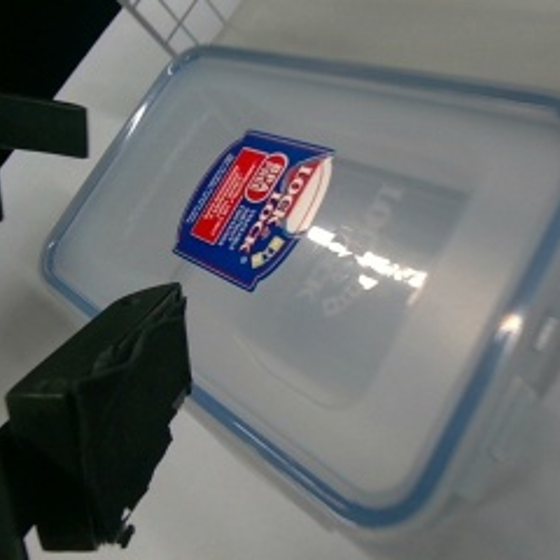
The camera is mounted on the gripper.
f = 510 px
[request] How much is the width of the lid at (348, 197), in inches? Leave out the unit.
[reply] 4.6
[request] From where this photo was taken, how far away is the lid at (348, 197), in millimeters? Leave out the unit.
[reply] 148
